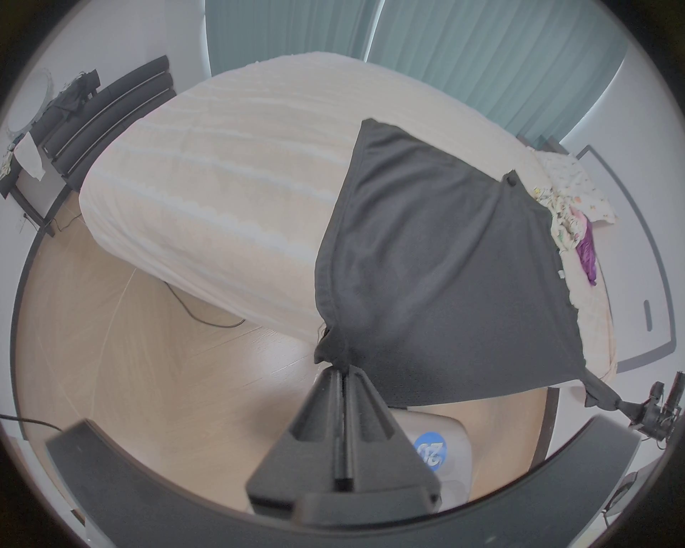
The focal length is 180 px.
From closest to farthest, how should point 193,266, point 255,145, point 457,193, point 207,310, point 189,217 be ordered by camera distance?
point 189,217
point 193,266
point 255,145
point 457,193
point 207,310

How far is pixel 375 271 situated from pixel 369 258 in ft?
0.047

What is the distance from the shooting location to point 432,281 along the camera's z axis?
0.189 m

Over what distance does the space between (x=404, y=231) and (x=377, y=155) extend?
0.470ft

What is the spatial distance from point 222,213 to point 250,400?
533 mm

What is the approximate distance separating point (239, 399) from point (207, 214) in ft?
1.747

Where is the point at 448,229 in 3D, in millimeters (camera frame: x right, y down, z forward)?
(143, -59, 224)

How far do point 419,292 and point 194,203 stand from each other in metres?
0.271

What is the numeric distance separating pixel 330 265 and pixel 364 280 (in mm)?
36

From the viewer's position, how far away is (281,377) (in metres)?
0.493

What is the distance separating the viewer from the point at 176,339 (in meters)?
0.452

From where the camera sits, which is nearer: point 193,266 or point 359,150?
point 193,266

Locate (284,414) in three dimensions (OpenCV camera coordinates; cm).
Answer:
(-17.1, 41.6, 45.4)

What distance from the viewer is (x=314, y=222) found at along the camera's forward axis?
19.1cm

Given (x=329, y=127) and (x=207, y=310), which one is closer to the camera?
(x=329, y=127)

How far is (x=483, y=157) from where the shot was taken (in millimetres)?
395

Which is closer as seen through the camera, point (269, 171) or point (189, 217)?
point (189, 217)

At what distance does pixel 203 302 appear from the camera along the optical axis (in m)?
0.514

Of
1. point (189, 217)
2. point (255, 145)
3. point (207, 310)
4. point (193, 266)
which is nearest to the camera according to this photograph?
point (189, 217)

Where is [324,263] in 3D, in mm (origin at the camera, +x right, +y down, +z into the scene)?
(-17, -10, 177)

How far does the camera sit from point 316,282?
0.573 ft

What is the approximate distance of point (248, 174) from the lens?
19.9 centimetres

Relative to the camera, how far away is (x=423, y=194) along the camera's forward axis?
24.0 centimetres
